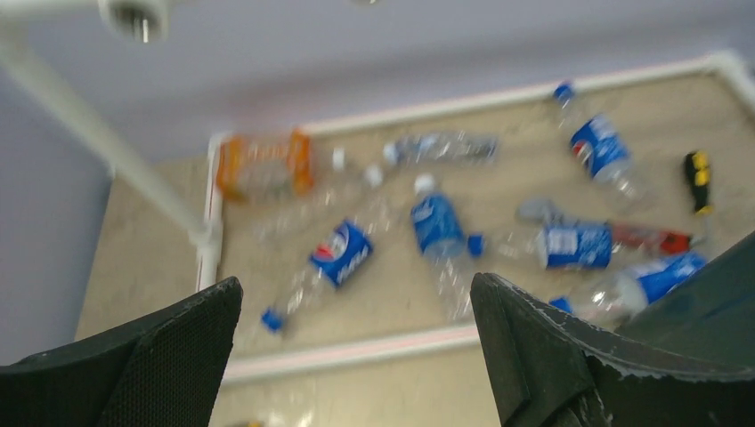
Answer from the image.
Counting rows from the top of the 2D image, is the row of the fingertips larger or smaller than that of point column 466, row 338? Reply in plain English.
The row number is smaller for the fingertips.
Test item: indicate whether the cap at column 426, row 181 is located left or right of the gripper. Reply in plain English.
The lateral correction needed for the cap at column 426, row 181 is to the right.
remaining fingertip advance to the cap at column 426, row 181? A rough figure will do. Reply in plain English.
In the pointing direction, the distance still to close between the jaws and the cap at column 426, row 181 is 13 in.
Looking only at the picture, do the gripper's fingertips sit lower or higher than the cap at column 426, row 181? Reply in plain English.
In the picture, the gripper's fingertips appear lower than the cap at column 426, row 181.
